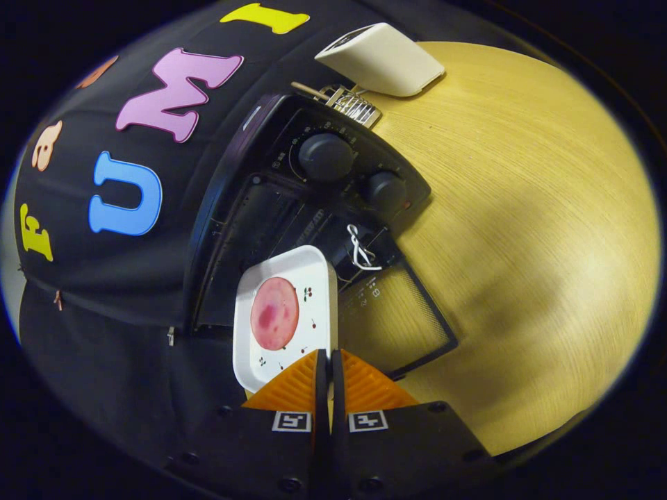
Query: How far apart are the spot at (x=460, y=172) and the spot at (x=232, y=210) in real space, point to point (inches)?
Result: 9.4 inches
Query: How far apart are the spot at (x=522, y=214) and the spot at (x=207, y=144) in real space, point to point (inches)?
Result: 30.5 inches
Query: How far apart are the spot at (x=254, y=404) and the spot at (x=351, y=267) in real space, point to point (inches)?
Result: 7.7 inches
